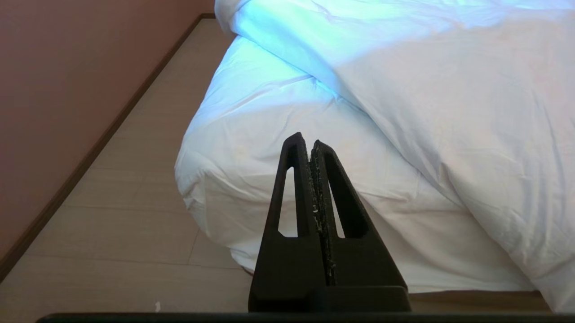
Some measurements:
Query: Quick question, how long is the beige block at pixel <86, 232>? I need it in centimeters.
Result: approximately 53.0 centimeters
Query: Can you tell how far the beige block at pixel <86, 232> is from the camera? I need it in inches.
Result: approximately 38.4 inches
